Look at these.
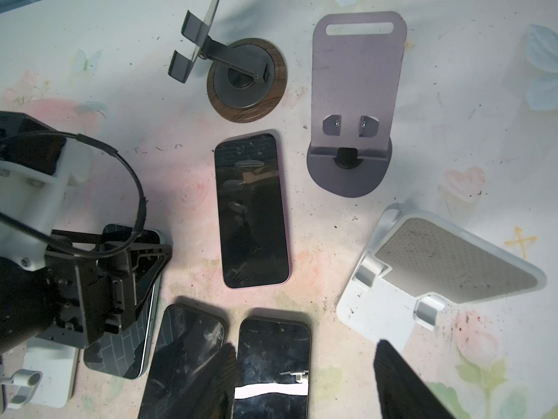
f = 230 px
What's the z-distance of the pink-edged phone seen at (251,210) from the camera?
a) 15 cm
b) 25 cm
b

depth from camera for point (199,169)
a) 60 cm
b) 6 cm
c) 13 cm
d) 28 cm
d

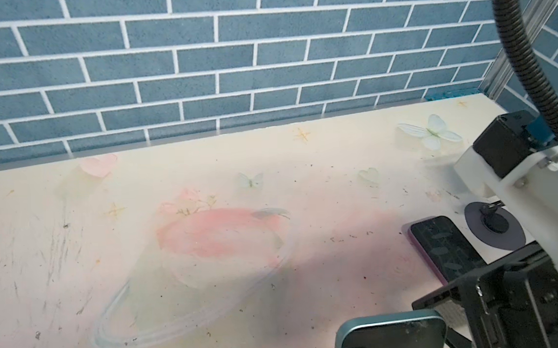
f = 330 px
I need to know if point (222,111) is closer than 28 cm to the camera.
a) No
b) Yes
a

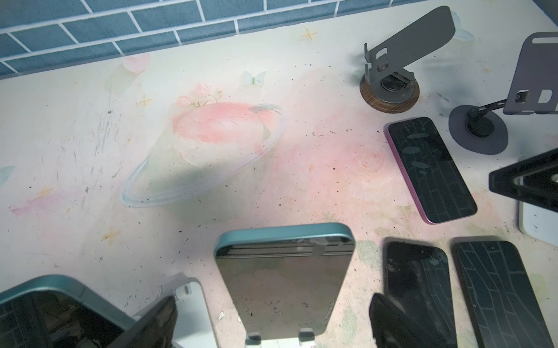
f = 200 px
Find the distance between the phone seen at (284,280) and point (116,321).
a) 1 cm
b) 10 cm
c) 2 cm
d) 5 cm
b

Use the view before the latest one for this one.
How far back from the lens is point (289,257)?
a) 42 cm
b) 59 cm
a

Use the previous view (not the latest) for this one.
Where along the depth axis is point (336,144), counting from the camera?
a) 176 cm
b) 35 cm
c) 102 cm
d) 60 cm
d

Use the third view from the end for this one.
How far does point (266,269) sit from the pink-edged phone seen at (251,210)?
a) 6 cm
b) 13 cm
a

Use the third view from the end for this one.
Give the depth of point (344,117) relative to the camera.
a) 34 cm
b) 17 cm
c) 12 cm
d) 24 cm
b

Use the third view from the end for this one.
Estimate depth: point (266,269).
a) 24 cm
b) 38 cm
a

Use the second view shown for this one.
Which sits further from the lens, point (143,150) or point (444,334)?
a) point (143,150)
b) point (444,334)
a

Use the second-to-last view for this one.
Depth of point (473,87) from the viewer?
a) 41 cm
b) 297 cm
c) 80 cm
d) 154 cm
c

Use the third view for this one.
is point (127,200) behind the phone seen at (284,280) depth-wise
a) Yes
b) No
a

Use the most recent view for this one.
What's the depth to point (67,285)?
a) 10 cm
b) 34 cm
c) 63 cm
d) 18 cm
a

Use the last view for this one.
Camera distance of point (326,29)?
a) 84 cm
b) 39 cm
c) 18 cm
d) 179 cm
b

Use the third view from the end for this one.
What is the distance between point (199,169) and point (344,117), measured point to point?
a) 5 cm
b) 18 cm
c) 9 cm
b

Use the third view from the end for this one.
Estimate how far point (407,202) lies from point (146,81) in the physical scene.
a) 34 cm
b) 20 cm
a

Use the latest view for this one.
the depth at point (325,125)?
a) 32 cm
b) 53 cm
a

